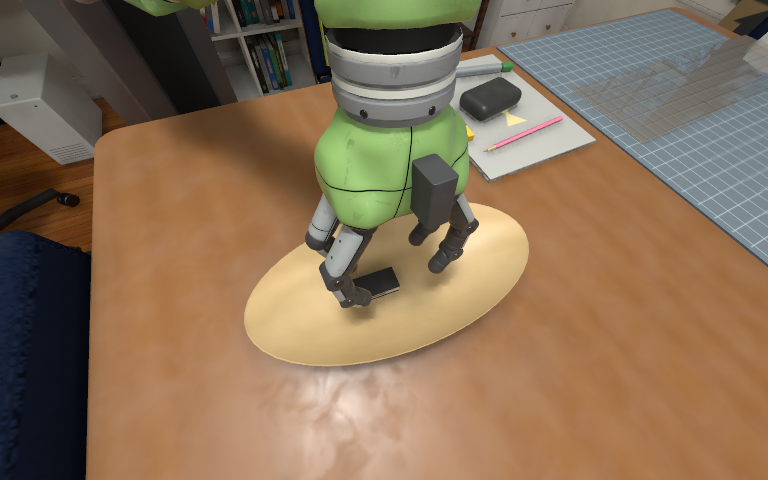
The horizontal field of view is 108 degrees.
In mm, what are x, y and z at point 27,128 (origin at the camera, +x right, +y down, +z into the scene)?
(-1494, -467, 1168)

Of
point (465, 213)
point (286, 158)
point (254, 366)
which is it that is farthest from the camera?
point (286, 158)

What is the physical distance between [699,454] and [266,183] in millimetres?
540

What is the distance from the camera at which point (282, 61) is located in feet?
5.122

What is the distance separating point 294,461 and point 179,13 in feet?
2.970

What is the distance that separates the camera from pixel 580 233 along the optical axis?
368mm

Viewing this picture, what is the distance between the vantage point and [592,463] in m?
0.245

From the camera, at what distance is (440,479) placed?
0.768 ft

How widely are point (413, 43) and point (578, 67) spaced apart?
2.214 ft

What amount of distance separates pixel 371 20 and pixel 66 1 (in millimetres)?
722

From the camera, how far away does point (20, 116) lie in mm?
1129

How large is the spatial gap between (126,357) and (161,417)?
0.071 m

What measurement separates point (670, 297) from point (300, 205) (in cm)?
46.4

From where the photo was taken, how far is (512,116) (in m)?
0.473

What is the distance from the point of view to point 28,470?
0.668 feet

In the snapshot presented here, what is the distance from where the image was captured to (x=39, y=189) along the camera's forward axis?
4.141ft

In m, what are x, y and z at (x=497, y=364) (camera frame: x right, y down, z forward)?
(0.115, 0.126, 0.282)

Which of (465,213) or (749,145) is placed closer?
(465,213)

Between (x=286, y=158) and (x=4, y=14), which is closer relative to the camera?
(x=286, y=158)

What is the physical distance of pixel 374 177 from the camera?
0.141 metres

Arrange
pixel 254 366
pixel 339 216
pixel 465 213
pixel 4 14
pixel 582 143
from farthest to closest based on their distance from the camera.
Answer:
pixel 4 14 → pixel 582 143 → pixel 254 366 → pixel 465 213 → pixel 339 216

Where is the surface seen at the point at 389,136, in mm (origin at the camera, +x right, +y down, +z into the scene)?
(3, -48, 128)

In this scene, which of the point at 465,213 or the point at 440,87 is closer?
the point at 440,87
